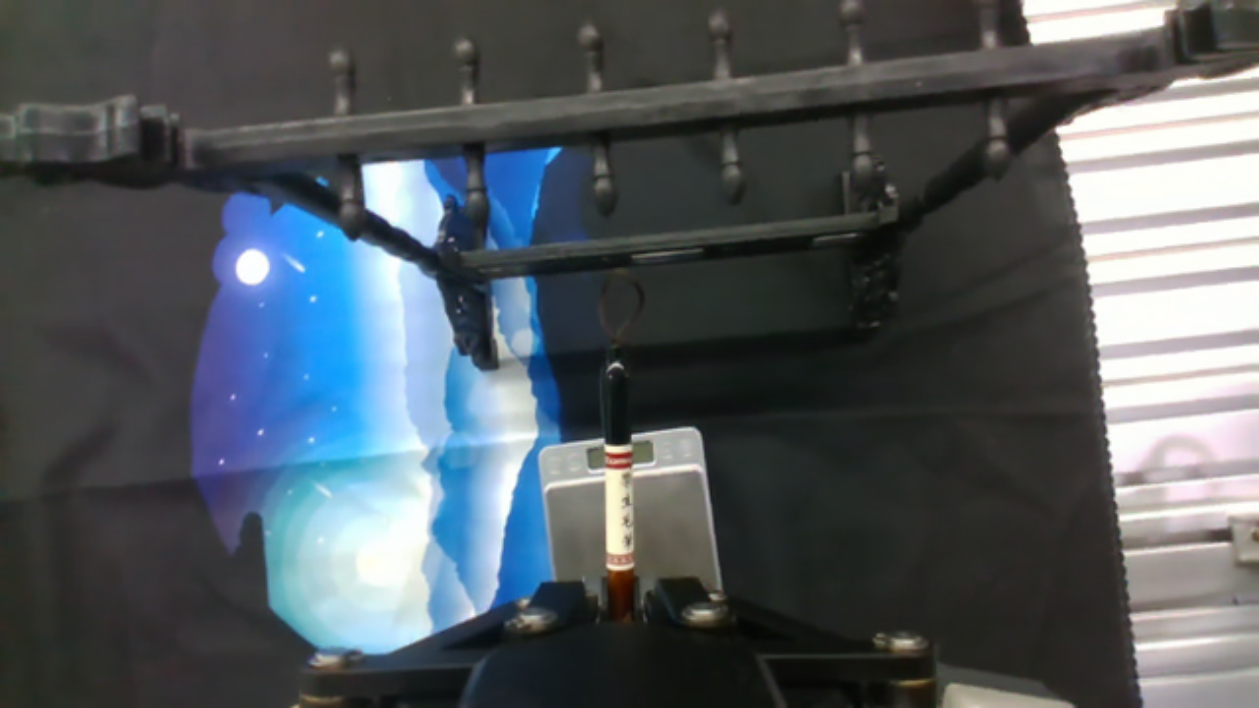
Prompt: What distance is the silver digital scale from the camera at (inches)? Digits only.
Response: 22.1

